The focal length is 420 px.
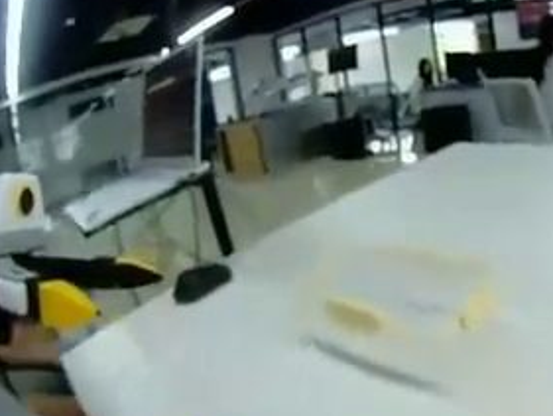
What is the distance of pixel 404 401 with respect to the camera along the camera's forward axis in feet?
1.008

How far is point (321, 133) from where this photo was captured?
5.206m

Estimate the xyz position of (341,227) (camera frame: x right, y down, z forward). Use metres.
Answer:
(0.116, 0.035, 0.741)

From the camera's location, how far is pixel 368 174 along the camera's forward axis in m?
3.996

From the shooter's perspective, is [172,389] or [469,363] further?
[172,389]

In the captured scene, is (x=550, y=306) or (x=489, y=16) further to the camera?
(x=489, y=16)

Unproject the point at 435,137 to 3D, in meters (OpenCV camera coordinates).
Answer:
(1.630, -0.761, 4.082)

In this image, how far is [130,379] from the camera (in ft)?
1.483

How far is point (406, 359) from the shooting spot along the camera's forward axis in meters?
0.357

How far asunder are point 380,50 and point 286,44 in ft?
4.773

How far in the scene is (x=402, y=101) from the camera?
5.067 m

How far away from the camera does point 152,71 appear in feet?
3.197

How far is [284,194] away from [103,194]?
3.238 meters

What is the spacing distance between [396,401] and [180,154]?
25.55 inches

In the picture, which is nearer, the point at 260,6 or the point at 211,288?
the point at 211,288

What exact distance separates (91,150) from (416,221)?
510.3cm

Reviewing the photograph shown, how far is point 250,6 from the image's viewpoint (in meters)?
5.689

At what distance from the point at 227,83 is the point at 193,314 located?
556.6 cm

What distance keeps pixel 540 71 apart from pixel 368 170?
2.344m

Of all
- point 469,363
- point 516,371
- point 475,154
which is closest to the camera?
point 516,371

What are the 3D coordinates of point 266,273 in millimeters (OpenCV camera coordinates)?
(-17, 99, 641)

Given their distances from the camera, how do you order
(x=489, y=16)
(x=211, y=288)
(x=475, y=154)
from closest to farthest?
(x=211, y=288)
(x=475, y=154)
(x=489, y=16)

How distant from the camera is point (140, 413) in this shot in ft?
1.278
